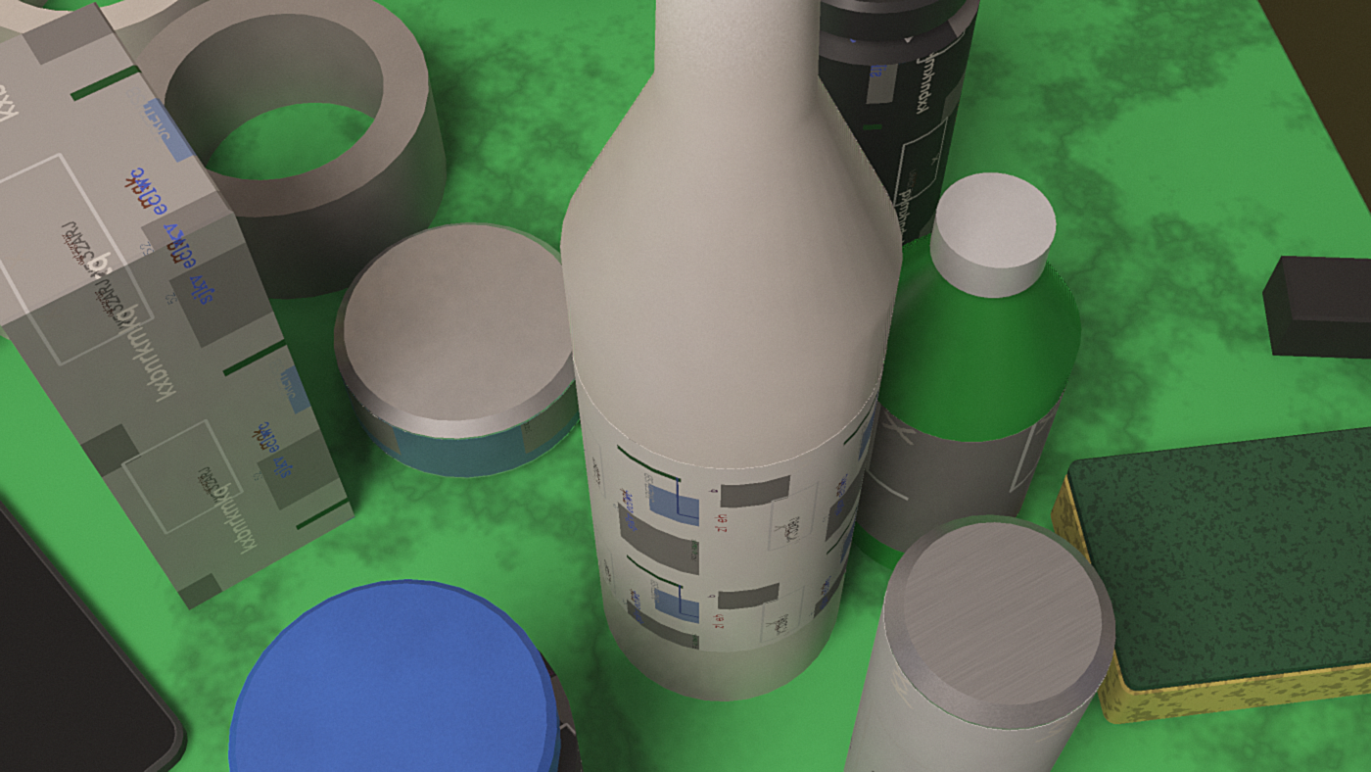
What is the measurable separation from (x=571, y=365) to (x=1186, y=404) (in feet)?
0.689

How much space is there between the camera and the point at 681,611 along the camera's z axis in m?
0.448

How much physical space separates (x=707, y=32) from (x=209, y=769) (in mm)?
309

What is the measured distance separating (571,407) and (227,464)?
0.381 ft

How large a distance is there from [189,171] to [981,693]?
0.226m

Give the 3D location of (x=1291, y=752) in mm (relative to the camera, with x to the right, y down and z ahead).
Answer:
(183, 111, 492)

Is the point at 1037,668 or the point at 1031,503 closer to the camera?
the point at 1037,668

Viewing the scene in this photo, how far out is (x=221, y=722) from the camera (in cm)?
50.0

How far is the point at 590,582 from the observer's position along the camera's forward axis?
20.60 inches

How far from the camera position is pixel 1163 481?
50.2 centimetres

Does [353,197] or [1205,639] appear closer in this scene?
[1205,639]

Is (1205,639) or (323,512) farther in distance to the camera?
(323,512)

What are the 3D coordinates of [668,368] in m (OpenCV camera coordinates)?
(-0.004, -0.004, 0.344)

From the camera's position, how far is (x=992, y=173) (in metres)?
0.419

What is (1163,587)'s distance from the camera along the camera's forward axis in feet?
1.586

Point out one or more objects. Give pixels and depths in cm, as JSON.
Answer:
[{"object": "box", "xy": [151, 315], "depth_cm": 40.6}]

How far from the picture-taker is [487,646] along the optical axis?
0.353 m

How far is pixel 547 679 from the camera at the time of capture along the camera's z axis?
35.1 centimetres
